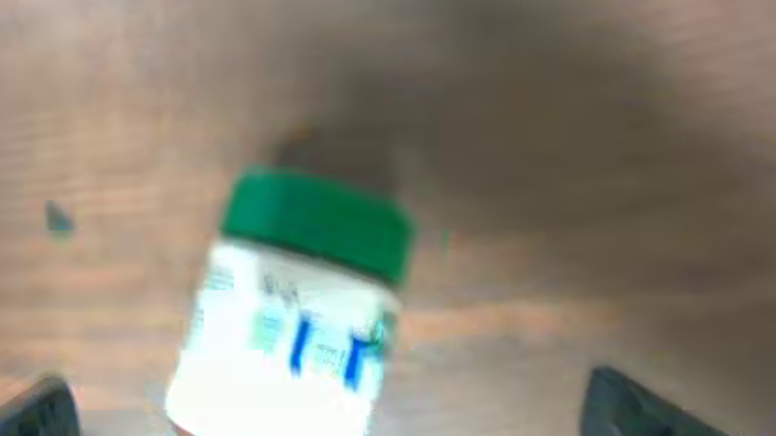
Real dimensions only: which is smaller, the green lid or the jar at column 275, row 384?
green lid
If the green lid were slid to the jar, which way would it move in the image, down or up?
down
